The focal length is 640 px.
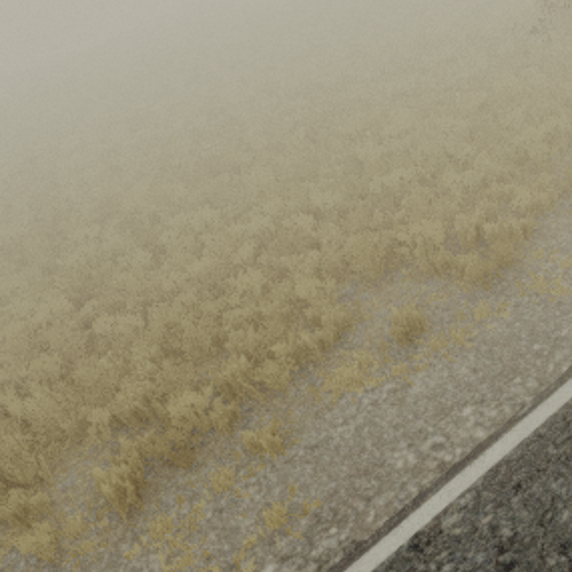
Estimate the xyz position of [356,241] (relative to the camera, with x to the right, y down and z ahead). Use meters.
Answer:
(0.95, -0.61, 8.31)

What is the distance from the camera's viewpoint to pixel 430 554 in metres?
4.79

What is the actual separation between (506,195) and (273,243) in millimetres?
3511

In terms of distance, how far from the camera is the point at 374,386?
6773mm

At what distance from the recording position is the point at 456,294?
7560 millimetres

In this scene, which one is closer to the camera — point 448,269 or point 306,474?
point 306,474

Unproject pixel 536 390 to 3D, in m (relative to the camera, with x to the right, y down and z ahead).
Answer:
(2.35, 0.95, 5.84)

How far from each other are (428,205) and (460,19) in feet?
36.5

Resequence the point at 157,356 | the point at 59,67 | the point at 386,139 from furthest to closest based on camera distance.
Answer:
the point at 59,67
the point at 386,139
the point at 157,356

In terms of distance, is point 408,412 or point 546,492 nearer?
point 546,492

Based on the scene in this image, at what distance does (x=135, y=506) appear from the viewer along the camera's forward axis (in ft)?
21.8

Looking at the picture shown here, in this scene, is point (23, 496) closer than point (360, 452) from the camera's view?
No

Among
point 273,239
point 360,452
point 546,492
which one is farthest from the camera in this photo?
point 273,239

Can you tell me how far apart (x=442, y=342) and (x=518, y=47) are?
33.7 feet

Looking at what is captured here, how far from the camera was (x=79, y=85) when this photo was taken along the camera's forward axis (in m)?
29.2

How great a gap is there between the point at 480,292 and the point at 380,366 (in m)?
1.56

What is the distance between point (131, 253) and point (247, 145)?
14.9 ft

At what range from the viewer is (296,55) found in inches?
799

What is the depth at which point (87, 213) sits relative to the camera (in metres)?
14.5

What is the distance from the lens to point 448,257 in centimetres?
787

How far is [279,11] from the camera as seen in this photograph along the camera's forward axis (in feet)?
97.9

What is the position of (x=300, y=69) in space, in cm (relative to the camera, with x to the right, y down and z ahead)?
(49, -658, 1891)
